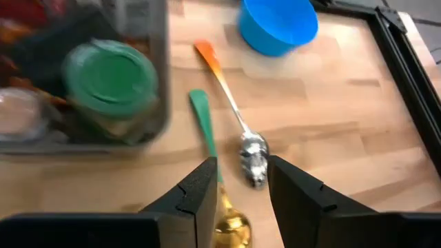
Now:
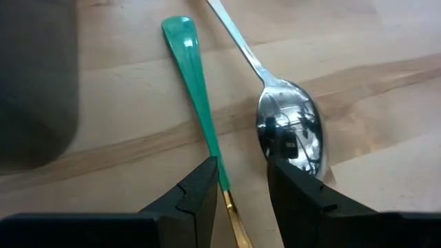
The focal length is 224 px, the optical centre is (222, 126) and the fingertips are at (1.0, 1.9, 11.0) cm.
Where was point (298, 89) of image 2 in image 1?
[259, 135]
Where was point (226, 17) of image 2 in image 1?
[228, 91]
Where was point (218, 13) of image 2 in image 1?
[224, 88]
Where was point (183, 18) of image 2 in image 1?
[201, 90]
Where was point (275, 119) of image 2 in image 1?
[248, 149]
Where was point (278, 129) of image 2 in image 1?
[249, 155]
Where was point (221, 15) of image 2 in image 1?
[225, 90]
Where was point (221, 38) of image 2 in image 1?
[223, 102]
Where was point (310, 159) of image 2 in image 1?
[263, 174]
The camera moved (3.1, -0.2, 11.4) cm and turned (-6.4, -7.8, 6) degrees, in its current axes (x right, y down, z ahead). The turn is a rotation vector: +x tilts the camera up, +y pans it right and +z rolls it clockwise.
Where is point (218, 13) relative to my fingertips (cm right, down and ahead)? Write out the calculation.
Same point in image 1: (224, 88)
Lens distortion: small
Corrected for the turn = (224, 88) rotated by (6.4, 7.8, -6) degrees = (250, 60)
Disparity in y = 60 - 13 = 47 px
Pixels from centre = 60 - 126 = -66 px
Depth = (focal length * move down - pixels from centre * move ahead) / disparity = (224 * (-0.2) - (-66) * 11.4) / 47 = (-44.8 - (-752.4)) / 47 = 707.6 / 47 = 15.1 cm
Right of the camera = (x - centre x) * depth / focal length = (218 - 222) * 15.1 / 224 = -0.3 cm
Down from the camera = (y - centre y) * depth / focal length = (13 - 126) * 15.1 / 224 = -7.6 cm
From the fingertips = (right, down, depth) - fingertips = (-0.3, -7.6, 15.1) - (1.0, 1.9, 11.0) = (-1.3, -9.5, 4.1) cm
Between the fingers? no
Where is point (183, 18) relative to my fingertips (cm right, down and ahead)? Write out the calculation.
Same point in image 1: (201, 90)
Lens distortion: small
Corrected for the turn = (201, 90) rotated by (6.4, 7.8, -6) degrees = (226, 65)
Disparity in y = 65 - 18 = 47 px
Pixels from centre = 65 - 126 = -61 px
Depth = (focal length * move down - pixels from centre * move ahead) / disparity = (224 * (-0.2) - (-61) * 11.4) / 47 = (-44.8 - (-695.4)) / 47 = 650.6 / 47 = 13.8 cm
Right of the camera = (x - centre x) * depth / focal length = (183 - 222) * 13.8 / 224 = -2.4 cm
Down from the camera = (y - centre y) * depth / focal length = (18 - 126) * 13.8 / 224 = -6.7 cm
From the fingertips = (right, down, depth) - fingertips = (-2.4, -6.7, 13.8) - (1.0, 1.9, 11.0) = (-3.4, -8.6, 2.8) cm
Between the fingers? no
